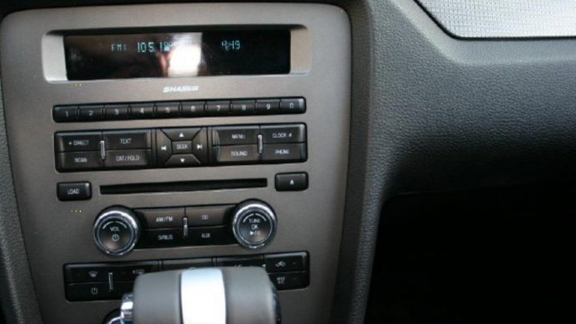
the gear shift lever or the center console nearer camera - The gear shift lever.
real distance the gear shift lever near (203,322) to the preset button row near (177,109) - 17.2 cm.
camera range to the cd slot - 72.8 cm.
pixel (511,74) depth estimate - 71.8 cm.
